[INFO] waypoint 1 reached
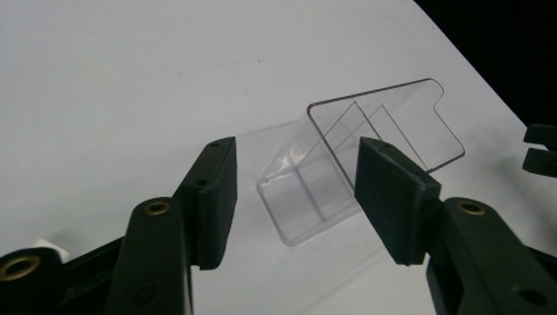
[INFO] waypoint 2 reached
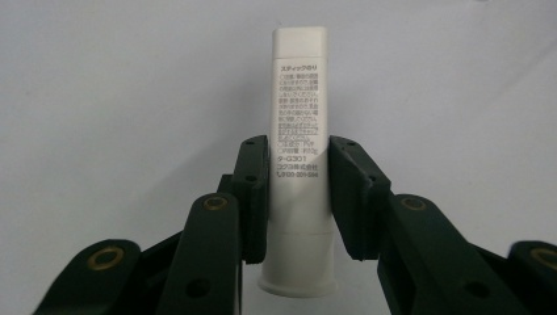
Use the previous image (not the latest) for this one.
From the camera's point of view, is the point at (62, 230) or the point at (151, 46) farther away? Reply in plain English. My answer is the point at (151, 46).
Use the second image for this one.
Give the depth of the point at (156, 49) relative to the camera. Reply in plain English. The depth is 14.7cm.
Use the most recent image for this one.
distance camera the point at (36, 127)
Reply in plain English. It's 13.9cm away.
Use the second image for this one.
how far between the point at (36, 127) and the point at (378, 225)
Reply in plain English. ~16.2cm
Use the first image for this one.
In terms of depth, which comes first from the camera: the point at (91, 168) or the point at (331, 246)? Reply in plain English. The point at (91, 168) is closer.
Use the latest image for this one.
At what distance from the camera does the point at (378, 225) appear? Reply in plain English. About 7.6cm.
